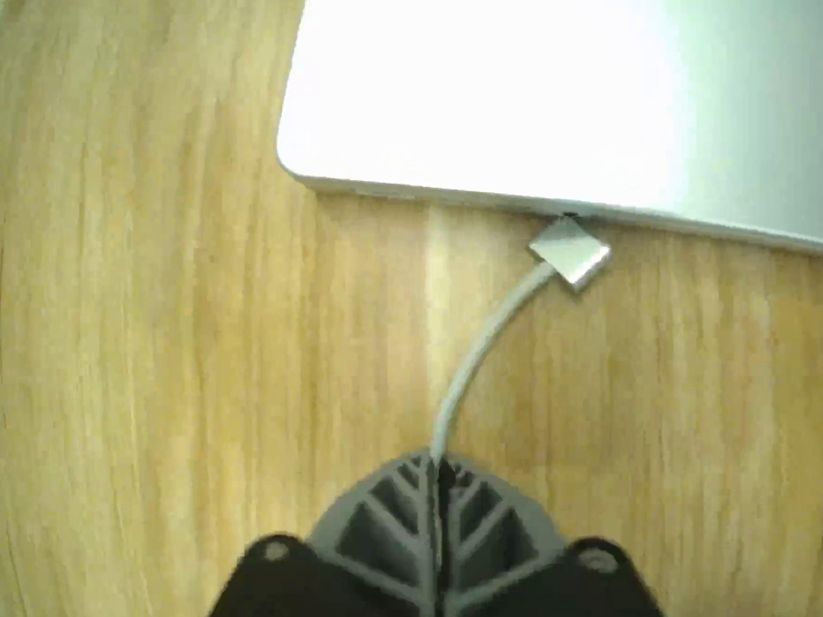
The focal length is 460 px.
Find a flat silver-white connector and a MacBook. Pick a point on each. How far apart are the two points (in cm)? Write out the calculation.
Flat silver-white connector: pixel (569, 256), depth ≈ 11.0 cm
MacBook: pixel (588, 61), depth ≈ 10.0 cm
Offset in the image plane ≈ 4.5 cm
Depth offset = 11.0 − 10.0 = 1.0 cm
Total distance = √(offset in the image plane² + depth offset²) = √(4.5² + 1.0²) = 4.6 cm
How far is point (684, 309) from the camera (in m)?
0.113
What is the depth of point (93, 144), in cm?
13.6
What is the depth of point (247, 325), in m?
0.128
